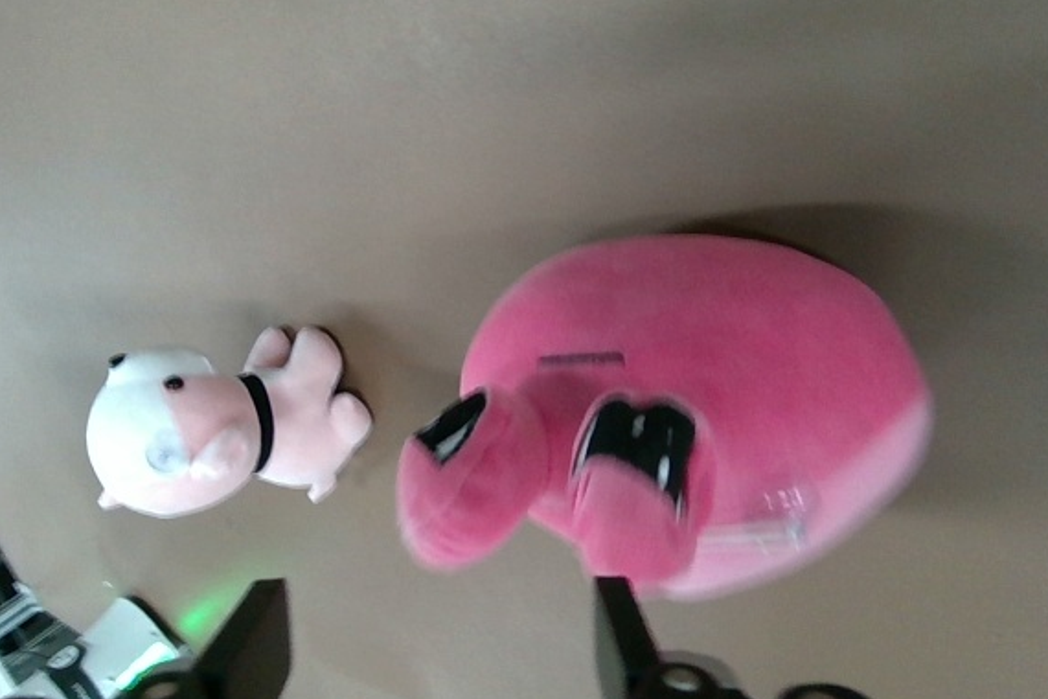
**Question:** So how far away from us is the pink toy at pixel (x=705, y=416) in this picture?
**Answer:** 0.23 metres

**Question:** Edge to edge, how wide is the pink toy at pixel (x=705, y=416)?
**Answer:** 0.17 metres

